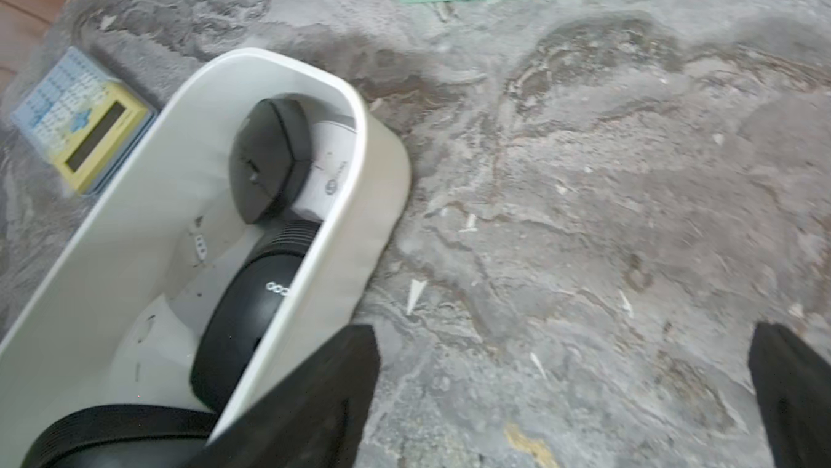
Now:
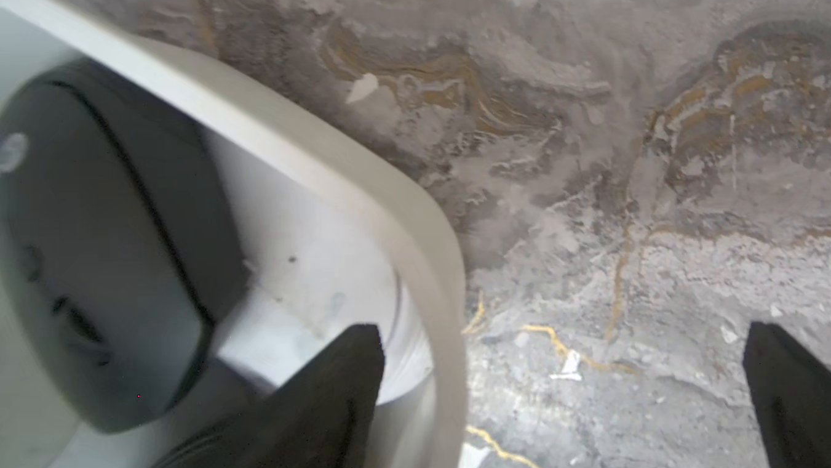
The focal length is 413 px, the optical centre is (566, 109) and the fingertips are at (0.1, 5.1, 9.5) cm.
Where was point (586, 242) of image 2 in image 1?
[477, 152]
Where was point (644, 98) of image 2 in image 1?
[503, 75]
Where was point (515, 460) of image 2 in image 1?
[440, 287]
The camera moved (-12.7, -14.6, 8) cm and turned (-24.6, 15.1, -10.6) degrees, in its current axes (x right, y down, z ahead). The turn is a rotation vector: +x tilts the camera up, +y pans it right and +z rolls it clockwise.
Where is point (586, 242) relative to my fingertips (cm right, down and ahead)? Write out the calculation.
Same point in image 1: (477, 152)
Lens distortion: small
Corrected for the turn = (477, 152) rotated by (24.6, -15.1, 10.6) degrees = (353, -68)
Disparity in y = -68 - 242 = -310 px
Pixels from centre = -68 - 109 = -177 px
Depth = (focal length · move down - pixels from centre · move ahead) / disparity = (413 · (-14.6) - (-177) · 8) / (-310) = (-6029.8 - (-1416)) / (-310) = -4613.8 / (-310) = 14.9 cm
Right of the camera ≈ 0.7 cm
Down from the camera ≈ 4.5 cm
From the fingertips = (right, down, depth) - fingertips = (0.7, 4.5, 14.9) - (0.1, 5.1, 9.5) = (0.6, -0.6, 5.4) cm
Would the fingertips close on that exact spot? no
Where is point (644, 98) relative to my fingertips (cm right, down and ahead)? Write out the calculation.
Same point in image 1: (503, 75)
Lens distortion: small
Corrected for the turn = (503, 75) rotated by (24.6, -15.1, 10.6) degrees = (392, -162)
Disparity in y = -162 - 98 = -260 px
Pixels from centre = -162 - 109 = -271 px
Depth = (focal length · move down - pixels from centre · move ahead) / disparity = (413 · (-14.6) - (-271) · 8) / (-260) = (-6029.8 - (-2168)) / (-260) = -3861.8 / (-260) = 14.9 cm
Right of the camera = (x - centre x) · depth / focal length = (644 - 566) · 14.9 / 413 = 2.8 cm
Down from the camera = (y - centre y) · depth / focal length = (98 - 109) · 14.9 / 413 = -0.4 cm
From the fingertips = (right, down, depth) - fingertips = (2.8, -0.4, 14.9) - (0.1, 5.1, 9.5) = (2.7, -5.5, 5.4) cm
Would the fingertips close on that exact spot? no
